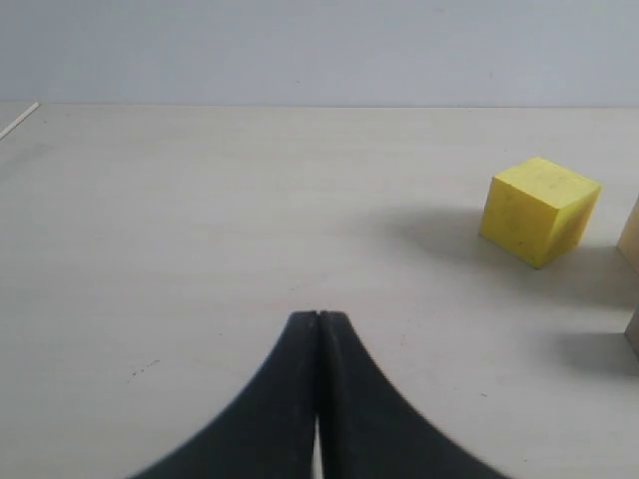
Which side would I find the yellow cube at pixel [540, 204] on relative to my fingers, left or right?
[1] right
[2] left
1

Which side would I find the smallest bare wood cube at pixel [629, 241] on relative to my fingers, left or right?
[1] left
[2] right
2

Forward gap along the approach axis between gripper tips and the smallest bare wood cube at pixel [629, 241]?
[1] 0.15 m
[2] 0.08 m
[3] 0.27 m
3

